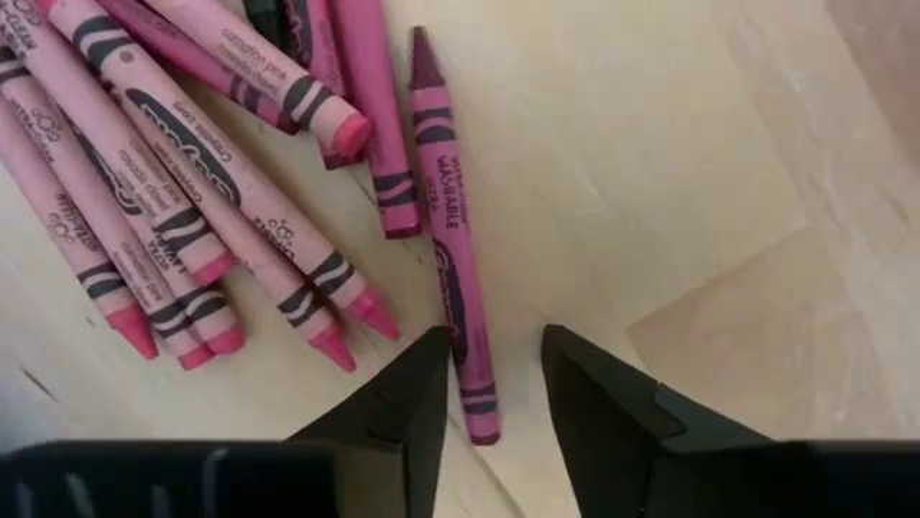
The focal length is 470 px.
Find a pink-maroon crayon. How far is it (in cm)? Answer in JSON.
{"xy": [433, 112], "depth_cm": 9.2}
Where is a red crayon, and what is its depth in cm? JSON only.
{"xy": [314, 48], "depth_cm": 8.7}
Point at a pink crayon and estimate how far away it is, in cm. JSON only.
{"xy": [55, 66], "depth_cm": 8.6}
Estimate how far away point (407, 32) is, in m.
0.092
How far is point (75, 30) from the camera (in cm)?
8.3
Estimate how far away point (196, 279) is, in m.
0.100
